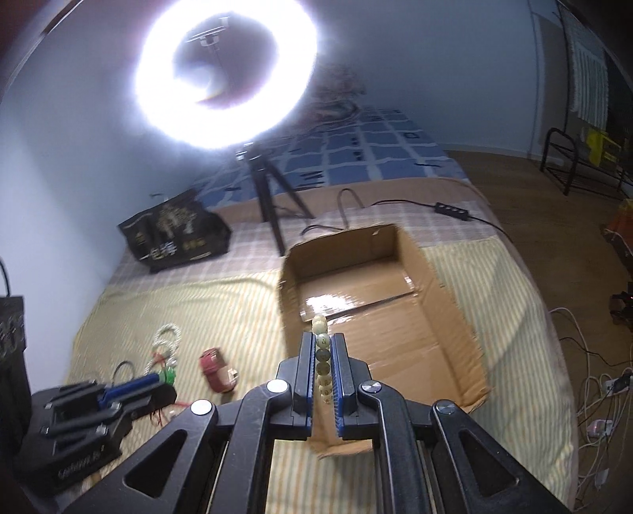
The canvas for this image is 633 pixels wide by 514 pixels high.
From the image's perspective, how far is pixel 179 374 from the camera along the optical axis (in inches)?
11.90

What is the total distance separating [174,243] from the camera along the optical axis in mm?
442

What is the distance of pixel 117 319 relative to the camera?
0.400 metres

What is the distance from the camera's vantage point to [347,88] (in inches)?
31.52

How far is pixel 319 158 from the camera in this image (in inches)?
29.70

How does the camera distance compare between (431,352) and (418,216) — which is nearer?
(431,352)

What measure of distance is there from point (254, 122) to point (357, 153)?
515 mm

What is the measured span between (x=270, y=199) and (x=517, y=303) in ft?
1.399

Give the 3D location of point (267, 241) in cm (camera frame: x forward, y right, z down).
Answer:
(46.7, -10.0, -6.5)

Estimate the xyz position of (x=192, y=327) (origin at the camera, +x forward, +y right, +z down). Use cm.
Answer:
(35.8, -20.8, 8.6)

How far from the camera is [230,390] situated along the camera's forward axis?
26.4cm

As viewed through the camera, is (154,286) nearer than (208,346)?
No

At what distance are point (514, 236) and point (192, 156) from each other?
148.5 centimetres

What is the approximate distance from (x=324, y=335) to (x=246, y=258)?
35.4 centimetres

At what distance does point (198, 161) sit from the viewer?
965mm

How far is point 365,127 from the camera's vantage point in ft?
3.093

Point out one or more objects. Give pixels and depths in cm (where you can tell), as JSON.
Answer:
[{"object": "pearl bracelet", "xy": [323, 356]}, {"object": "box", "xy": [435, 285], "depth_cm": 26.0}, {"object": "ring light", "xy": [226, 75]}]
